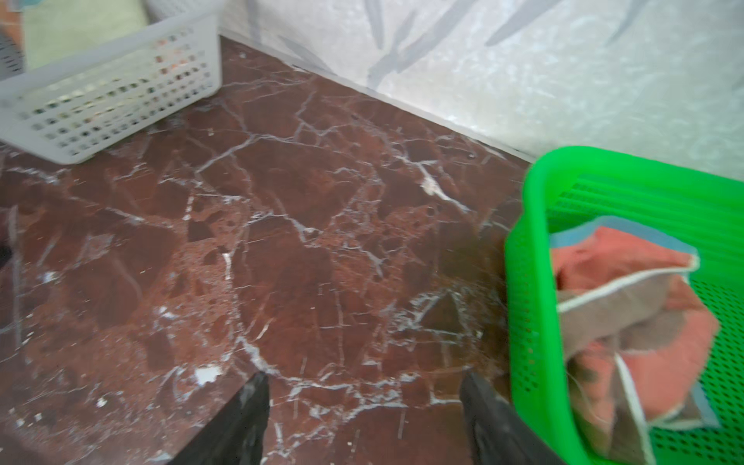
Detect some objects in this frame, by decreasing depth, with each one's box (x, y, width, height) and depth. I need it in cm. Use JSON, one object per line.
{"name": "white plastic basket", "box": [0, 0, 225, 164], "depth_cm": 23.7}
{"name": "orange and brown cloth", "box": [551, 217, 169, 248], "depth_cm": 23.0}

